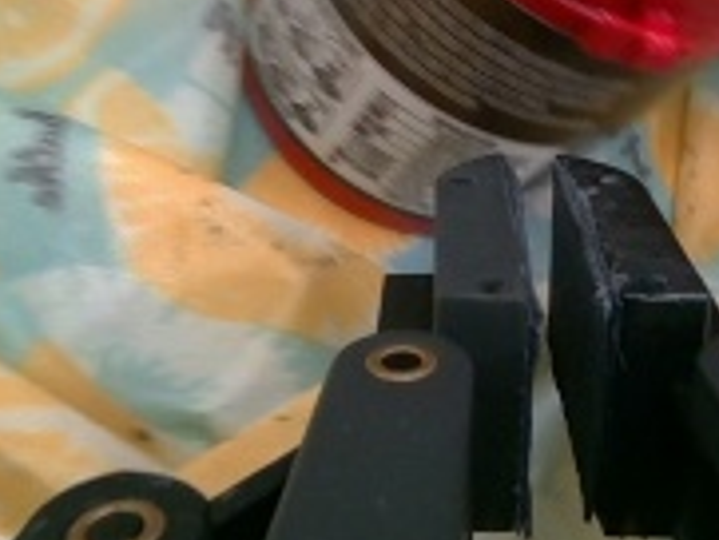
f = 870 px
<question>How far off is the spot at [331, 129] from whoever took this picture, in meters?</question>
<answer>0.129</answer>
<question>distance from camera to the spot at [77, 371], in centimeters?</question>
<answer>10.0</answer>
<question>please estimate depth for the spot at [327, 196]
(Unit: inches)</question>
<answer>5.6</answer>
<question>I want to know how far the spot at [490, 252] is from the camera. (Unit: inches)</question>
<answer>3.3</answer>
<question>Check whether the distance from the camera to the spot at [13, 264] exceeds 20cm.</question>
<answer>No</answer>
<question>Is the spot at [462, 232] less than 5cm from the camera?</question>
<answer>No</answer>
